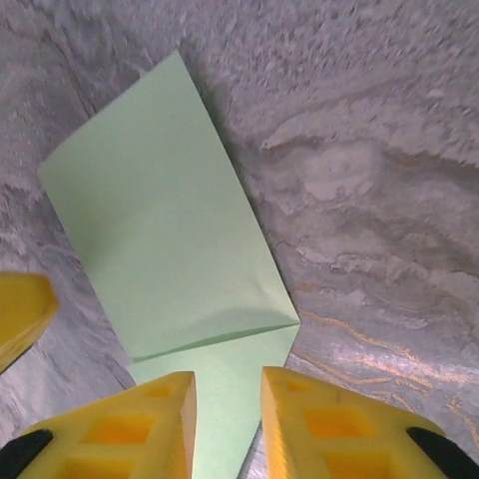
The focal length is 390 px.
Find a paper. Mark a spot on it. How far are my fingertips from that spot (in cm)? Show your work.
Where the fingertips would meet: at (229, 387), depth ≈ 9.3 cm
Paper: at (142, 185), depth ≈ 17.5 cm
Ahead = object depth - fingertip depth = 17.5 - 9.3 = 8.2 cm
Right of the fingertips ≈ -3.8 cm
Down from the fingertips ≈ -6.0 cm
Total distance = √(ahead² + right² + down²) = √(8.2² + (-3.8)² + (-6.0)²) = 10.8 cm
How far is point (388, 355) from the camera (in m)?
0.11
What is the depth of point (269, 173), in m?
0.13
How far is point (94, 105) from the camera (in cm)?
18.6
